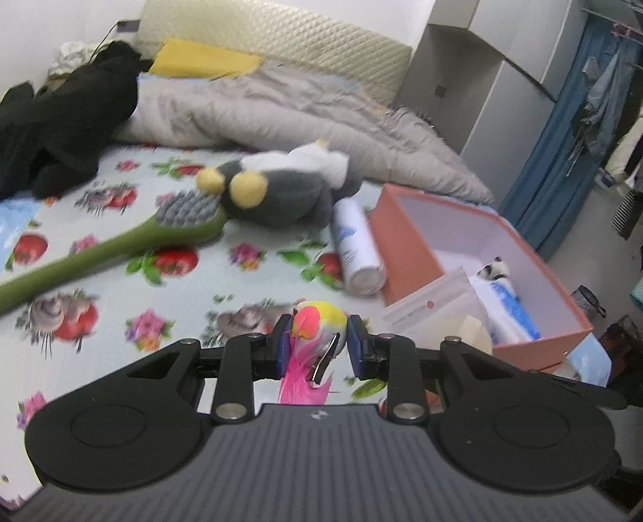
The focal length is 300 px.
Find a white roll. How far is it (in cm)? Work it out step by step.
Position in the image: (358, 249)
Endpoints: (336, 252), (374, 242)
Size in pixels = sqrt((374 - 336)**2 + (252 - 242)**2) = 39 px
Real size ~ 6.2 cm
Distance from the camera = focal length * real size / size in pixels = 300 * 6.2 / 39 = 47.7 cm
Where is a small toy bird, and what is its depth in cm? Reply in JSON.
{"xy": [320, 325], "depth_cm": 14.1}
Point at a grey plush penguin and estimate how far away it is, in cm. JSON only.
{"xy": [281, 193], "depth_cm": 42.1}
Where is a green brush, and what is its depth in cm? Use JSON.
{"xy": [121, 245], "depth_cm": 34.6}
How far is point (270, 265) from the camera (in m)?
0.448
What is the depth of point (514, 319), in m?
0.395
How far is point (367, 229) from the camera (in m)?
0.506
